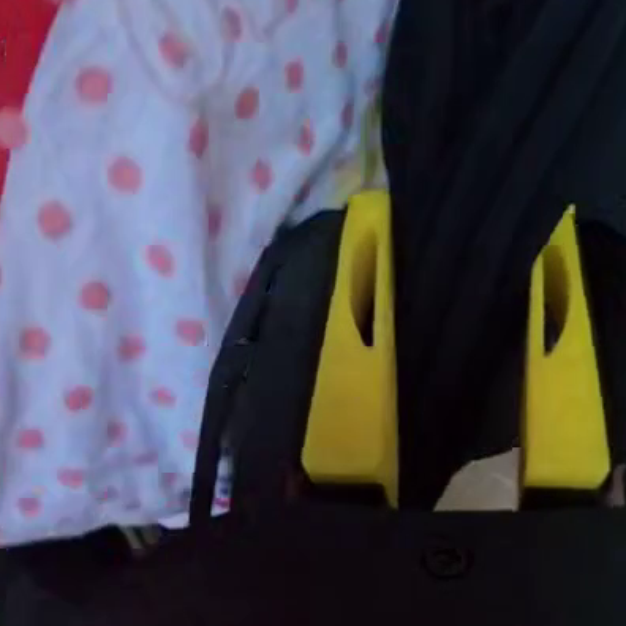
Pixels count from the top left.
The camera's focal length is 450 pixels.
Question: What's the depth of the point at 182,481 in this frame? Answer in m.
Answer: 0.169 meters

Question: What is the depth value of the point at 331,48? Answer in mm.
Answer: 109 millimeters

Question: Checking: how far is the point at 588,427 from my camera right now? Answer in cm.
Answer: 6.4 centimeters

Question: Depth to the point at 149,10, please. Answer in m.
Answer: 0.079 meters

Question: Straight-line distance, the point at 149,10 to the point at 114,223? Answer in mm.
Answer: 46 millimeters

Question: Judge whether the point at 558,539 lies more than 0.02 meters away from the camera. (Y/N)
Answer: Y

